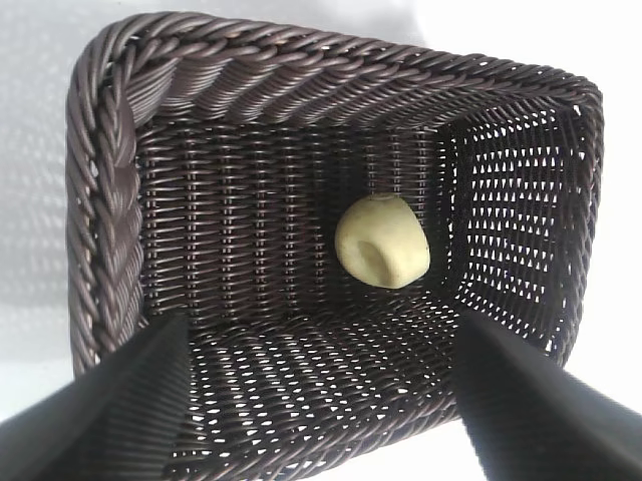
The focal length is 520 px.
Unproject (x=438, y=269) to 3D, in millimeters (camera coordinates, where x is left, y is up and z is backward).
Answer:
(-77, -28, -357)

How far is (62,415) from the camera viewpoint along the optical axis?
0.238ft

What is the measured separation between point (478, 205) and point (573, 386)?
0.257 m

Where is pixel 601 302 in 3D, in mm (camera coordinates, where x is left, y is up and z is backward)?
(-264, -72, -503)

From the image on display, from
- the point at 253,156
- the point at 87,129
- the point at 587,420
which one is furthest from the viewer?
the point at 253,156

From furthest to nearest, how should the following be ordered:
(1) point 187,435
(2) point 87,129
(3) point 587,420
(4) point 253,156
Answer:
(4) point 253,156 → (1) point 187,435 → (2) point 87,129 → (3) point 587,420

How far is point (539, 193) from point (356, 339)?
0.442ft

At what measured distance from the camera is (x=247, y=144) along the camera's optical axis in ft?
0.925

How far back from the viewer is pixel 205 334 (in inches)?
11.07

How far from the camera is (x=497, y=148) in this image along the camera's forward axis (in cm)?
32.2

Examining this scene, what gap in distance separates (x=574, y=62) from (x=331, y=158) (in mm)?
253

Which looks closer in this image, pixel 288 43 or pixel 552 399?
pixel 552 399

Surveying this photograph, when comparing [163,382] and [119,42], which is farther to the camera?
[119,42]

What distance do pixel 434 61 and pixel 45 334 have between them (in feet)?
0.736

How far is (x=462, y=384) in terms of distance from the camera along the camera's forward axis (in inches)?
4.70

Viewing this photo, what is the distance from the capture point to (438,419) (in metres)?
0.254

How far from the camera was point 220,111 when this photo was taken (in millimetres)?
260

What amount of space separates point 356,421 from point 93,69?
0.178 meters

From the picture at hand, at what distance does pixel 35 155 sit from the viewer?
24.4cm

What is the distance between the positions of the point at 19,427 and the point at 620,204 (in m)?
0.534

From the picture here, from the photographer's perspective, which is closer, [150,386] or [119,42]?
[150,386]

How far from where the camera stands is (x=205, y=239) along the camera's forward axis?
0.276m

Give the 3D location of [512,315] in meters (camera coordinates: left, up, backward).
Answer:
(-0.113, -0.053, -0.318)
